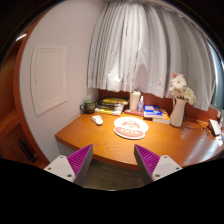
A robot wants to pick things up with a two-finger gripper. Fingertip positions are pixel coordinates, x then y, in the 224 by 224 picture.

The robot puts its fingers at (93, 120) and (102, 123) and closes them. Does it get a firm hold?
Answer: No

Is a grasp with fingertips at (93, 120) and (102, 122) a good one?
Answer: No

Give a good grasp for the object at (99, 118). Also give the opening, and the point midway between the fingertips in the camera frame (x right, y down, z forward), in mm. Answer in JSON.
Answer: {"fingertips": [[92, 123], [104, 120]], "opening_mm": 86, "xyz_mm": [-90, 68, 572]}

